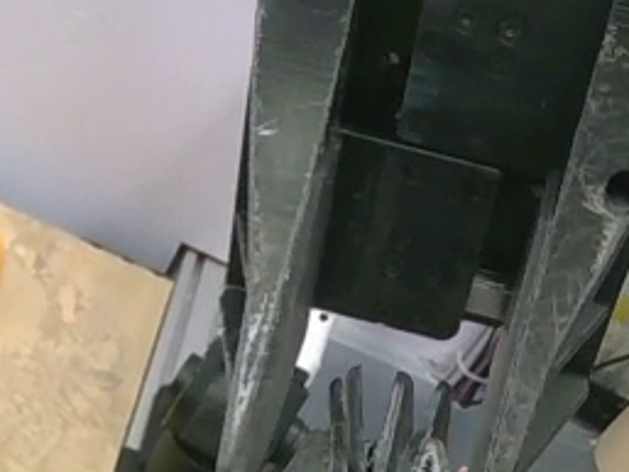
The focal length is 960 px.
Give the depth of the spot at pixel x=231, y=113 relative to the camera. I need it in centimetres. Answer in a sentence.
The camera is 82.9 cm from the spot at pixel x=231, y=113.
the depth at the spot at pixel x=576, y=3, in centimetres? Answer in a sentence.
I'd say 19.9 cm.
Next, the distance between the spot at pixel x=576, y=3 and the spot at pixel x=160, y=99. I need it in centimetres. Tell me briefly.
Close to 65.6 cm.
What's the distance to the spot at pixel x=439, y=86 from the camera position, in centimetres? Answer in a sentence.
That's 21.2 cm.
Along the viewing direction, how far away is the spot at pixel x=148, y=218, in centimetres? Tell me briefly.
88.6 cm.
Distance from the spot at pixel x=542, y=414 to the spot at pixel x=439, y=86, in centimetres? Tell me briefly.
~7.6 cm
